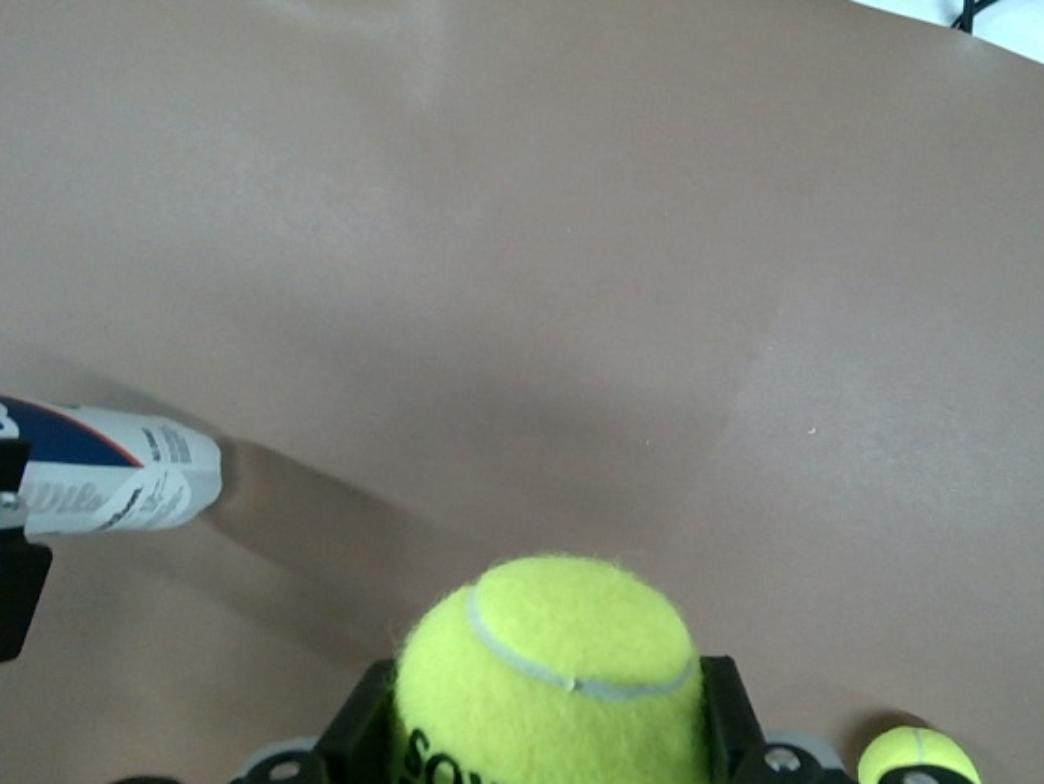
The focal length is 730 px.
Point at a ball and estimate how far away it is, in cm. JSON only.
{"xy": [551, 719], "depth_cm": 11.7}
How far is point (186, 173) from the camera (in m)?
0.538
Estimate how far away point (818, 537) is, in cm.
47.2
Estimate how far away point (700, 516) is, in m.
0.484
